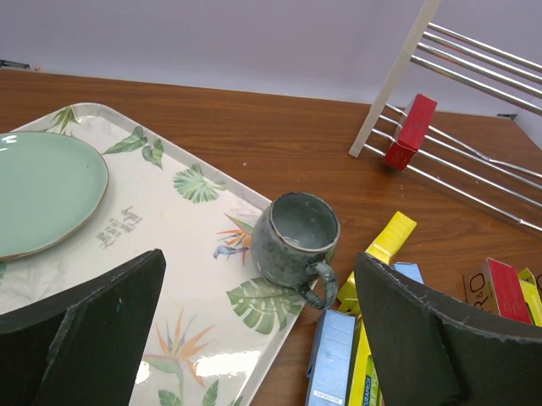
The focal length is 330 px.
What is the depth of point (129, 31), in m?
0.57
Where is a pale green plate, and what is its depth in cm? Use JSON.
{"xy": [53, 175], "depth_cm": 41.1}
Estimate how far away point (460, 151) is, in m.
0.66
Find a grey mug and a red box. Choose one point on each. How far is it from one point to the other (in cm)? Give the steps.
Grey mug: at (296, 232), depth ≈ 41.6 cm
Red box: at (412, 127), depth ≈ 54.9 cm
Difference across the image ≈ 26.1 cm
Depth difference = 54.9 - 41.6 = 13.3 cm
Straight-line distance = √(difference across the image² + depth difference²) = √(26.1² + 13.3²) = 29.3 cm
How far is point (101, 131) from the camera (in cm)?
49.4
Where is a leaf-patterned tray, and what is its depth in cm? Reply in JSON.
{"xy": [223, 325], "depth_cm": 34.9}
